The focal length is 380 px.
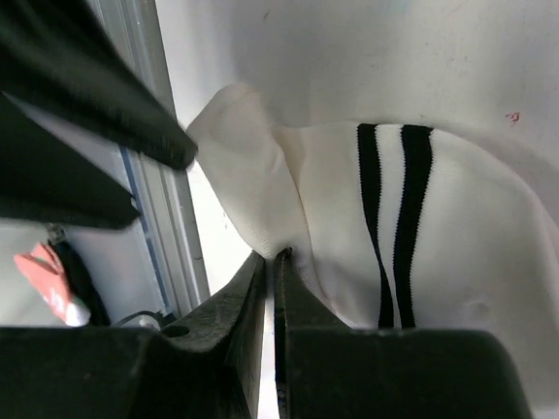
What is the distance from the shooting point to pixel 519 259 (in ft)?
0.28

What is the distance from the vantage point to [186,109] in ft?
0.62

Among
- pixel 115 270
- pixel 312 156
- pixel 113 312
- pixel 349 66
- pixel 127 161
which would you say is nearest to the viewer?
pixel 349 66

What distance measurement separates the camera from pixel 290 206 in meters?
0.14

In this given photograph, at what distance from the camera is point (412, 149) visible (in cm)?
9.7

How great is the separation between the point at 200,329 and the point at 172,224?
19.4 cm

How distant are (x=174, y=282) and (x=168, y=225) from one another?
6.8 centimetres

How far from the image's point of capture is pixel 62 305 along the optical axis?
25.47 inches

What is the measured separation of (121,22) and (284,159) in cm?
13.5

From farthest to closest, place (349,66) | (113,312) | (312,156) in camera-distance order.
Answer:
(113,312)
(312,156)
(349,66)

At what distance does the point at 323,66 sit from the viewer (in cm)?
11.4

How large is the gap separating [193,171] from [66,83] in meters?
0.14

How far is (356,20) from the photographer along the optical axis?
0.329ft

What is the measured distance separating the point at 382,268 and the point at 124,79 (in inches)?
3.47

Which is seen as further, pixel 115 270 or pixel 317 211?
pixel 115 270

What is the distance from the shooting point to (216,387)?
0.170 feet

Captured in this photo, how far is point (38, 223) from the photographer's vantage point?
8.1 cm

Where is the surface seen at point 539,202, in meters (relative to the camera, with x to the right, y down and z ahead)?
(0.056, -0.002, 0.081)

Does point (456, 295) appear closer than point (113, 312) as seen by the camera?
Yes

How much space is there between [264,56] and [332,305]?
9.5cm

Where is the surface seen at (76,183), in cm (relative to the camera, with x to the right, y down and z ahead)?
(-5.1, -0.6, 9.6)

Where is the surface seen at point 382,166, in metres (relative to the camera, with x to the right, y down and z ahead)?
(0.029, -0.012, 0.106)
